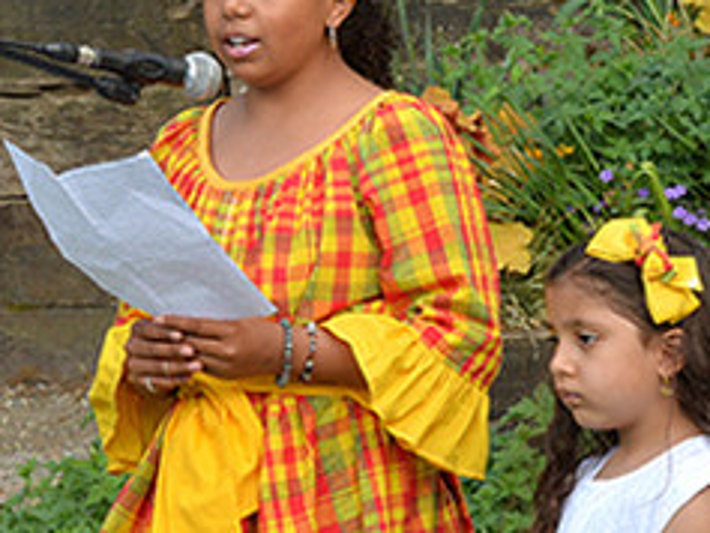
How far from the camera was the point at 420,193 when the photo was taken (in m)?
2.90

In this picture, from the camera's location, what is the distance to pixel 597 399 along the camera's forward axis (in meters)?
2.75

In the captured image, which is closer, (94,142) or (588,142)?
(588,142)

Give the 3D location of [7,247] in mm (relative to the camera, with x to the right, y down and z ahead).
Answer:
(-1086, -60, 7050)

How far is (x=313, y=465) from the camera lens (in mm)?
2920

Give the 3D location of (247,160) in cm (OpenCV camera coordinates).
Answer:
(-14, -14, 301)

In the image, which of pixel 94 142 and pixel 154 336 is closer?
pixel 154 336

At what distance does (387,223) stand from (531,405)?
1732mm

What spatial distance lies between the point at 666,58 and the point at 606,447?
275 centimetres

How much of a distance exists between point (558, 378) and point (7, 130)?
447 centimetres

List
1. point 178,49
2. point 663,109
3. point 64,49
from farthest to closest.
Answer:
1. point 178,49
2. point 663,109
3. point 64,49

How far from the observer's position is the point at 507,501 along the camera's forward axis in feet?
14.7

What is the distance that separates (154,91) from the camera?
6.83 meters

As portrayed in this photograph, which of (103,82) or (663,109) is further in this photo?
(663,109)

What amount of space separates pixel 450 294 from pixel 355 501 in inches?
11.7

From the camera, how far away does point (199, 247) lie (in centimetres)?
262

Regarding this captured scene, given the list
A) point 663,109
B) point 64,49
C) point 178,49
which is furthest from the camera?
point 178,49

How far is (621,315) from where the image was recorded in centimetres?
277

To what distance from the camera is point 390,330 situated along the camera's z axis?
2.84 metres

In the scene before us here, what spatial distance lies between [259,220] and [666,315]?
0.57 meters

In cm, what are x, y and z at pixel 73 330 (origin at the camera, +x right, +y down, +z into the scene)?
(-87, 20, 696)

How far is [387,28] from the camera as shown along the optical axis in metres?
3.19

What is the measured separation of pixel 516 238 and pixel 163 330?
2.59m
